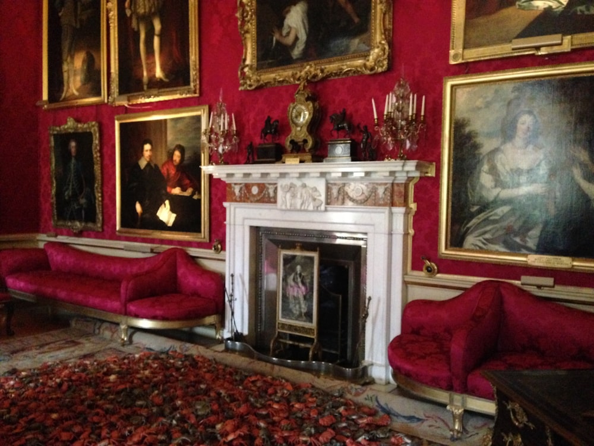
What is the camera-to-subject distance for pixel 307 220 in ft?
16.5

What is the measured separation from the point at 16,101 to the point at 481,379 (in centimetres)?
766

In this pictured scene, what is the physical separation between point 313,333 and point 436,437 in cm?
172

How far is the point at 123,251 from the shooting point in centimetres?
700

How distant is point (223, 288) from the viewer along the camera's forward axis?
18.9ft

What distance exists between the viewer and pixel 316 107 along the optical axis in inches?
198

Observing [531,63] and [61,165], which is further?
[61,165]

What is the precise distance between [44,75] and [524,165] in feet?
23.2

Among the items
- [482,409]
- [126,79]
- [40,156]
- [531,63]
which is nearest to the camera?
[482,409]

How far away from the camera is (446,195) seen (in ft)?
14.5

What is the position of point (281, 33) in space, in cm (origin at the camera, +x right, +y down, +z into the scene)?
(-17, -201, 533)

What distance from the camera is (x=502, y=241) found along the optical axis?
4.18 meters

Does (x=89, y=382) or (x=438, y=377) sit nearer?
(x=438, y=377)

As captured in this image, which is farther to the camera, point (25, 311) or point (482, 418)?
point (25, 311)

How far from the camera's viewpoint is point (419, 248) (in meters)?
4.61

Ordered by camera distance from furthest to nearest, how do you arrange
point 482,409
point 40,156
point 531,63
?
point 40,156 → point 531,63 → point 482,409

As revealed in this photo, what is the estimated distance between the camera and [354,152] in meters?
4.74

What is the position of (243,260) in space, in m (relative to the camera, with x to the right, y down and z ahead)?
(-0.59, 0.41, 5.53)

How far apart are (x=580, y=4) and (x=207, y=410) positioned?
4108 millimetres

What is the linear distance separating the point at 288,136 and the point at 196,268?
77.9 inches

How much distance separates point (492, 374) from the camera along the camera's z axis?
2.24 metres

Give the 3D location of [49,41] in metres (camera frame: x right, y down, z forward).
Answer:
(-3.78, -2.77, 7.67)

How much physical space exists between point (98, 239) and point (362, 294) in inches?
169
